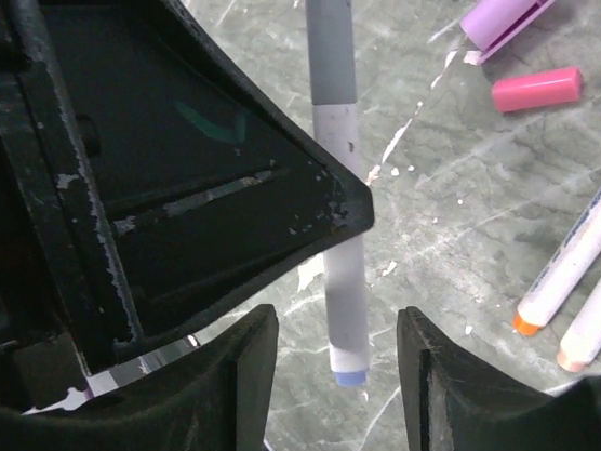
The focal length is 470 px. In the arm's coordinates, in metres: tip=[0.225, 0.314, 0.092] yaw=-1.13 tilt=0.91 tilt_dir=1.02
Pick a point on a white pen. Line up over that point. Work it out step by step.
White pen: at (336, 130)
Going straight down, the gripper lands at: (342, 314)
Error right in the picture ≈ 0.006 m
Error up in the picture ≈ 0.057 m
Picture right, in the arm's axes = (cos(yaw), sin(yaw)) = (cos(-1.13), sin(-1.13)) = (0.427, -0.904)
Picture up, in the arm's axes = (-sin(yaw), cos(yaw)) = (0.904, 0.427)
Move = error right · picture right + error up · picture up = 0.006 · (0.427, -0.904) + 0.057 · (0.904, 0.427) = (0.054, 0.019) m
New position = tip + move = (0.225, 0.314) + (0.054, 0.019) = (0.279, 0.333) m
Length of the move = √(0.054² + 0.019²) = 0.057 m
Lined up before the move (within 0.02 m)? 0.057 ≥ 0.02, so no
